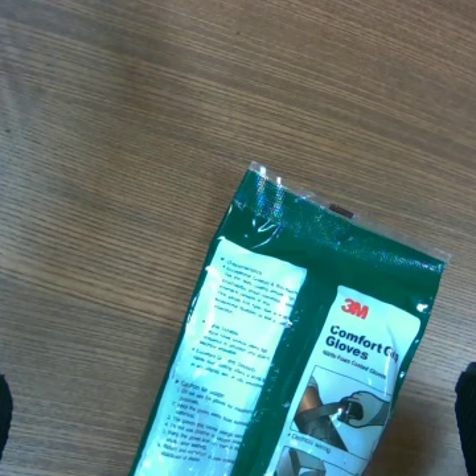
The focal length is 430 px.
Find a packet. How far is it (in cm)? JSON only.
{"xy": [307, 316], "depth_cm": 23.6}
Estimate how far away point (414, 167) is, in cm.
27.3
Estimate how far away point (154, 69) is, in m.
0.243
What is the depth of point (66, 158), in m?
0.230
